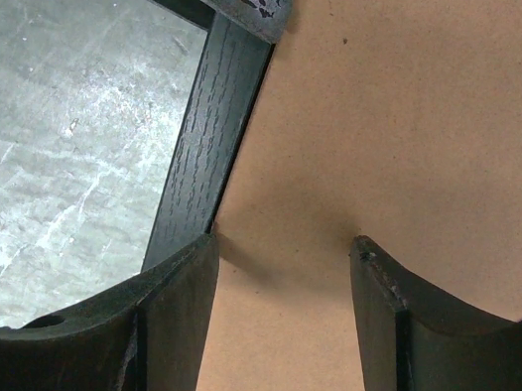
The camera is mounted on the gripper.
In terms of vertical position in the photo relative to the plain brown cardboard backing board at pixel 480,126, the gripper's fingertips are further down.
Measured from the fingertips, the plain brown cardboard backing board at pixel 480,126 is 8 centimeters away.
